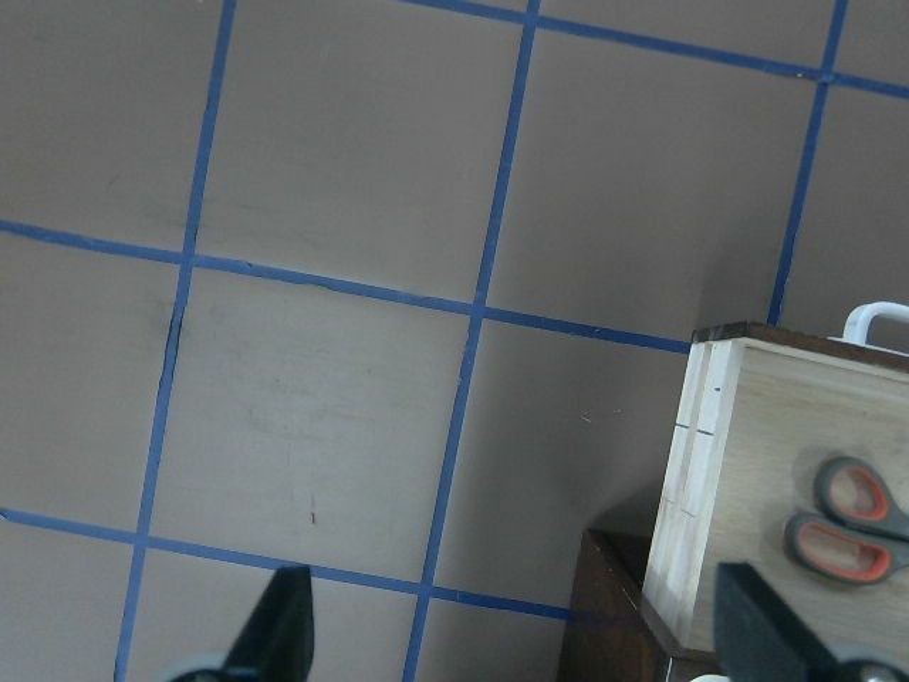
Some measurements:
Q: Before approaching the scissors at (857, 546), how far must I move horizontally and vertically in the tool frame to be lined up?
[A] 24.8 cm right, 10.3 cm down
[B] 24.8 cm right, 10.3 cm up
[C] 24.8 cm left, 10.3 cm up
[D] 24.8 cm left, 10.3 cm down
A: A
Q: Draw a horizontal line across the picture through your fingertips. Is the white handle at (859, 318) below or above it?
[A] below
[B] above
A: B
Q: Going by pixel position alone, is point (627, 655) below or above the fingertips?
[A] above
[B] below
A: B
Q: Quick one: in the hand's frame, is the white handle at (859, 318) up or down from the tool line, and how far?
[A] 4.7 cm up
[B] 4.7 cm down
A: A
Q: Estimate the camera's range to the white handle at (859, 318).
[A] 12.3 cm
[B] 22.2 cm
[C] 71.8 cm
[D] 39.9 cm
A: D
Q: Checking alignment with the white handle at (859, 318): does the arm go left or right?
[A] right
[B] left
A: A
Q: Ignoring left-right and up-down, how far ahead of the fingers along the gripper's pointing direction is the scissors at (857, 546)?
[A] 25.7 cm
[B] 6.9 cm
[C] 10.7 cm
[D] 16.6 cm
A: A
